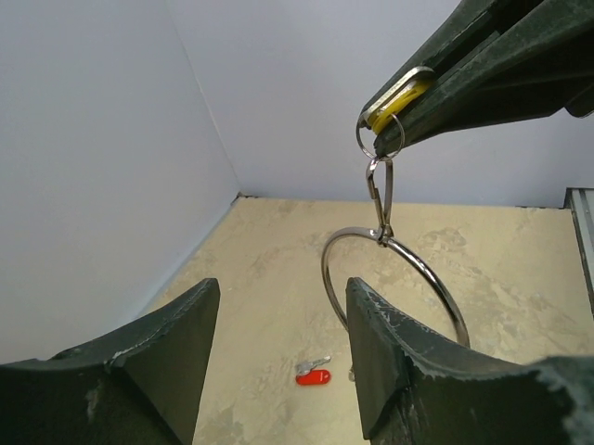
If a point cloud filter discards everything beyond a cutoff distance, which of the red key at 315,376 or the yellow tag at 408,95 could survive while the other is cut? The yellow tag.
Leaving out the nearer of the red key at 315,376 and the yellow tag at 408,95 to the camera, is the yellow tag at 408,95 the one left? No.
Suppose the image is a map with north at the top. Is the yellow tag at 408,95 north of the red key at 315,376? Yes.
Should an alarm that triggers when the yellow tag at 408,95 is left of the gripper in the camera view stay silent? Yes.
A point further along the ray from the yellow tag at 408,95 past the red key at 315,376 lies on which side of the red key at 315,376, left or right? Left.
